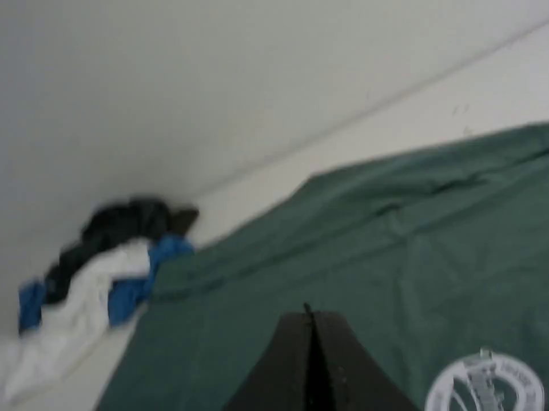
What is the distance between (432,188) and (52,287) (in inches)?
22.39

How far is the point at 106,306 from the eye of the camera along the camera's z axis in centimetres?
78.5

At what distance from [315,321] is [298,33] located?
0.685 metres

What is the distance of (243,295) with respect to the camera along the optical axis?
650 millimetres

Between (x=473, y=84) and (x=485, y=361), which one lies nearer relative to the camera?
(x=485, y=361)

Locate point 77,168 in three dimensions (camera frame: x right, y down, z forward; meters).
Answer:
(-0.324, -0.061, 0.871)

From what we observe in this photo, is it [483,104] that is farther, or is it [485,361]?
[483,104]

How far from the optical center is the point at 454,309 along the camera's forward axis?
0.426 meters

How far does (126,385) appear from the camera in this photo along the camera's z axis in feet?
2.216

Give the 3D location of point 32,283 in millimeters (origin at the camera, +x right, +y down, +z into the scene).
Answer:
(-370, 121, 810)

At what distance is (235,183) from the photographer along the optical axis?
3.175 feet

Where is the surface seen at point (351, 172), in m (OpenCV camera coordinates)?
(0.104, -0.045, 0.697)

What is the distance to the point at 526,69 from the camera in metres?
0.635

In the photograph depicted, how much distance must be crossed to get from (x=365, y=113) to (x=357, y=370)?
30.17 inches

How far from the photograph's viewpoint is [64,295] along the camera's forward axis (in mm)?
784

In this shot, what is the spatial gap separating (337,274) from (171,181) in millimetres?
473

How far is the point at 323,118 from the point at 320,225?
255 millimetres

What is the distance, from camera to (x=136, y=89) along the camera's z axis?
0.773 meters

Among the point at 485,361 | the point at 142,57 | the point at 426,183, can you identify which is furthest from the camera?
the point at 142,57

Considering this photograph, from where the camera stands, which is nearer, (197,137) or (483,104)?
(483,104)

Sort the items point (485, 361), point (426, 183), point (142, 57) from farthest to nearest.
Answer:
point (142, 57) → point (426, 183) → point (485, 361)

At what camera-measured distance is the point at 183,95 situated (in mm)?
798

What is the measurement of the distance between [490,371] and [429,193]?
0.241 m
